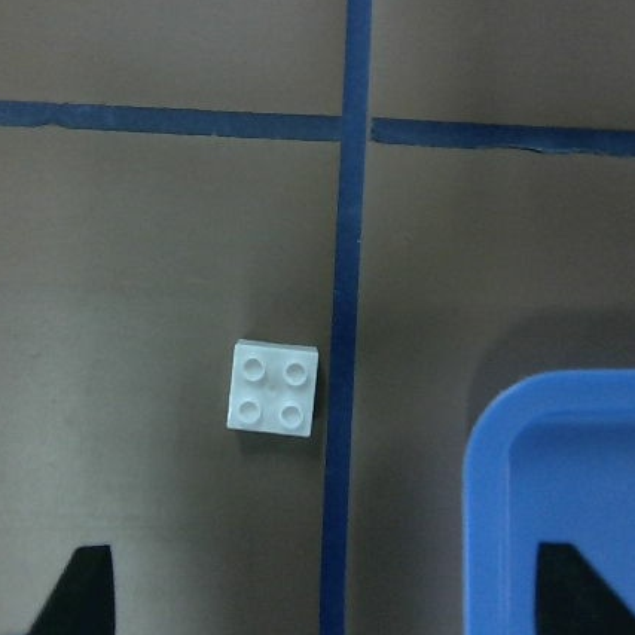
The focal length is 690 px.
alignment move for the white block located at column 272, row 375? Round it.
Shift it 1 cm left and 2 cm up.

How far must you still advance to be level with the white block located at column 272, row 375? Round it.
Approx. 11 cm.

